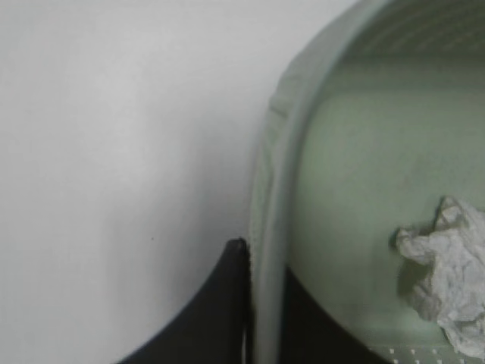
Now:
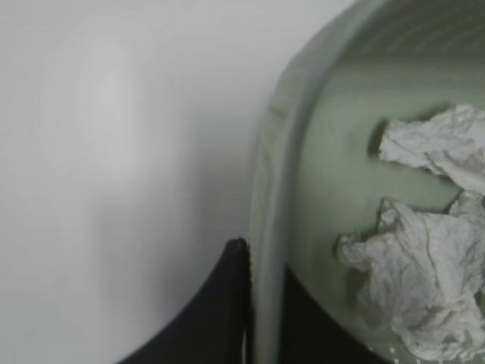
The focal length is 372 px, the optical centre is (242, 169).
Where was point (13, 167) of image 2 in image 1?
[191, 21]
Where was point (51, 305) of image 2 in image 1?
[209, 146]
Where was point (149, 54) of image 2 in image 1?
out of view
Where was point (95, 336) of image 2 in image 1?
[241, 178]
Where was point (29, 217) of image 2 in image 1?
[200, 66]
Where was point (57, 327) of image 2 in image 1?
[213, 166]
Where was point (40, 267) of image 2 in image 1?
[204, 111]
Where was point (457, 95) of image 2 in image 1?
out of view
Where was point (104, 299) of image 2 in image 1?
[251, 147]
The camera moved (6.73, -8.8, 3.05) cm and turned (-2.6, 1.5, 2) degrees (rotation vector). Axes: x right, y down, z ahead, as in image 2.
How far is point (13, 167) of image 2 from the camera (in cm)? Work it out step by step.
Same point in image 1: (191, 21)
Lens distortion: small
Corrected for the turn = (191, 21) rotated by (2.6, -1.5, -2) degrees = (174, 3)
Shift in y = 3 - 167 = -164 px
Pixels from centre = 3 - 169 = -166 px
Depth = (focal length * move down - pixels from centre * move ahead) / shift = (372 * (-8.8) - (-166) * 3.05) / (-164) = (-3273.6 - (-506.3)) / (-164) = -2767.3 / (-164) = 16.9 cm
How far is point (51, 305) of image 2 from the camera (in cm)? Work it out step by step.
Same point in image 1: (209, 146)
Lens distortion: small
Corrected for the turn = (209, 146) rotated by (2.6, -1.5, -2) degrees = (198, 130)
Shift in y = 130 - 305 = -175 px
Pixels from centre = 130 - 169 = -39 px
Depth = (focal length * move down - pixels from centre * move ahead) / shift = (372 * (-8.8) - (-39) * 3.05) / (-175) = (-3273.6 - (-118.95)) / (-175) = -3154.65 / (-175) = 18.0 cm
